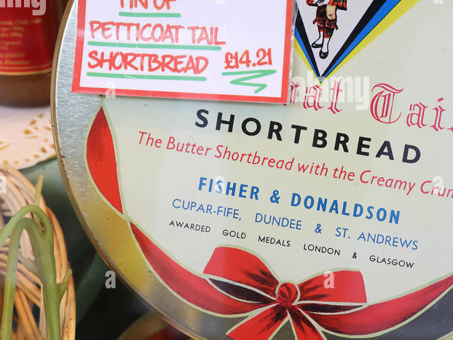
Find the distance between the handwritten price tag at [183, 36] and the tin with gold lid at [363, 109]. A rough figure will do. 3 inches
Compute the depth of the handwritten price tag in camera coordinates. A rough figure will do. 14 inches
